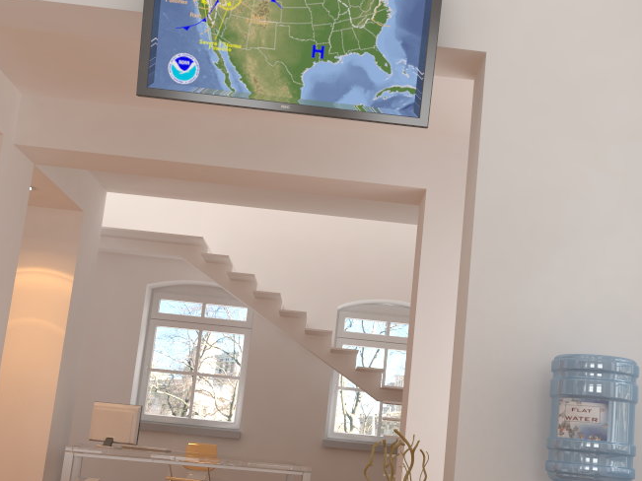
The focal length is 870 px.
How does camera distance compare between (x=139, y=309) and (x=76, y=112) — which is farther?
(x=139, y=309)

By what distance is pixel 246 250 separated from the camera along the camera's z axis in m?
10.7

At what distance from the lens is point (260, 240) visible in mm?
10694

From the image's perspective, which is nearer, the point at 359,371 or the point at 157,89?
the point at 157,89

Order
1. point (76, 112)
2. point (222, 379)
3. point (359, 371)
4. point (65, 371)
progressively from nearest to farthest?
1. point (76, 112)
2. point (65, 371)
3. point (359, 371)
4. point (222, 379)

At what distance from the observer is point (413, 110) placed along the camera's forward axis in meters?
4.20

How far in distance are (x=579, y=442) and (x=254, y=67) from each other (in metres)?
2.26

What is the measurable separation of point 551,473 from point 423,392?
2.79 meters

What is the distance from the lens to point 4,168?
21.9 ft

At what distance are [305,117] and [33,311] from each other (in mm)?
3630

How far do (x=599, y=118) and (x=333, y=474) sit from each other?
681 centimetres

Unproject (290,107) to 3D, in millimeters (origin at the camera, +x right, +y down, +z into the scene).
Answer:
(-142, -627, 4205)

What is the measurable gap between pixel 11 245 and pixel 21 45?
1689 mm

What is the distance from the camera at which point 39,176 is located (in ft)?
25.2

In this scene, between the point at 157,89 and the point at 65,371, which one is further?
the point at 65,371

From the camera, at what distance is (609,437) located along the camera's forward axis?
3520 millimetres

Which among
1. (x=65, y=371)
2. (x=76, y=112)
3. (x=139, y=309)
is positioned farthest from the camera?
(x=139, y=309)

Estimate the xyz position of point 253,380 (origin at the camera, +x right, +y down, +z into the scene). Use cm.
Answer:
(-79, 166, 1032)

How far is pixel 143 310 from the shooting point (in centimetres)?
1052

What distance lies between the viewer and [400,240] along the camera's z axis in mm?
10705

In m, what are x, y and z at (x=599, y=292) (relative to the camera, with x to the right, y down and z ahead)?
(1.32, 0.25, 4.09)

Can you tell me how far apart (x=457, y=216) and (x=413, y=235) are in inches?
159

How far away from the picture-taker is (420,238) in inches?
268
